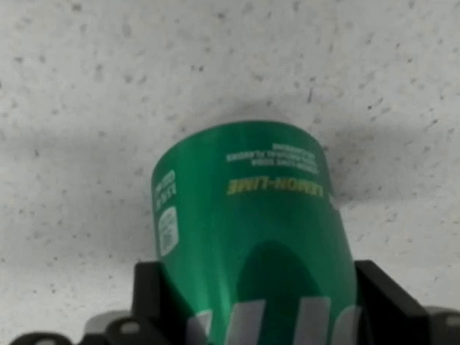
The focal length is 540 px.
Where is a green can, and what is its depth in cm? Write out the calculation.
Pixel: (255, 255)
Edge pixels: (178, 298), (349, 251)
Size in the image = √((349 − 178)² + (298 − 251)²) = 177 px
Real size ≈ 4.7 cm
Distance from the camera = focal length × real size ÷ size in the image = 540 × 4.7 ÷ 177 = 14.3 cm
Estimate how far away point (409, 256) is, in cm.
26.1
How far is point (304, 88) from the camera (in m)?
0.176
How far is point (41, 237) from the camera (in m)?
0.217
